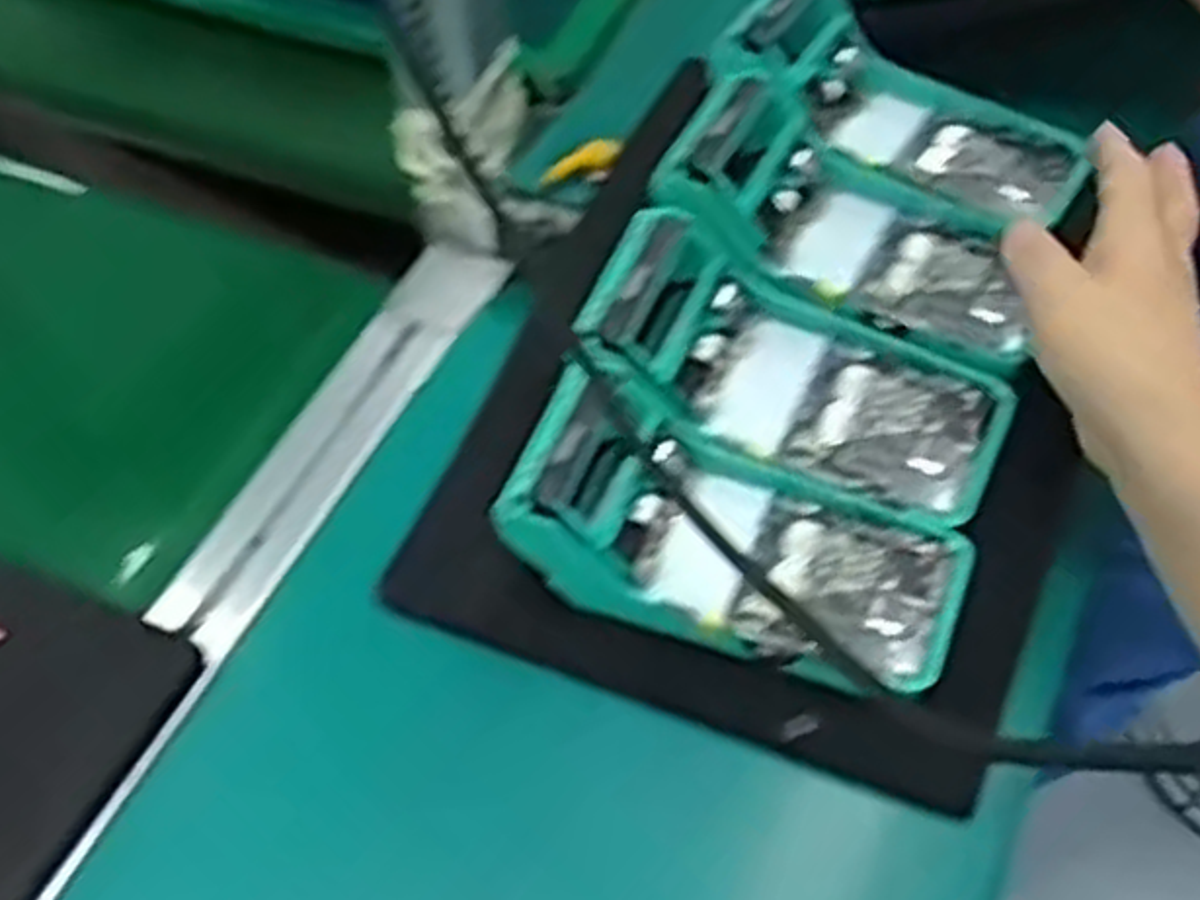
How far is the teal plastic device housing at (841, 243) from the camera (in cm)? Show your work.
Edges: (686, 127), (1025, 352)
Physical size ≈ 17.9 cm
Size in the image = √((1025 - 686)² + (352 - 127)²) = 407 px
Focal length ≈ 1350 px
Depth = focal length · physical size / size in the image = 1350 · 17.9 / 407 = 59.4 cm
